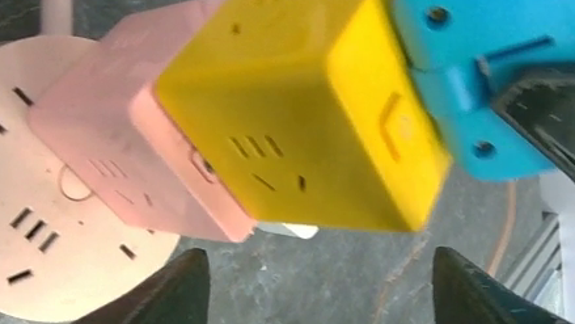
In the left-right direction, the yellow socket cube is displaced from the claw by 7 mm to the left.
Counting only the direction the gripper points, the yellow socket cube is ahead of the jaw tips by 16 mm.
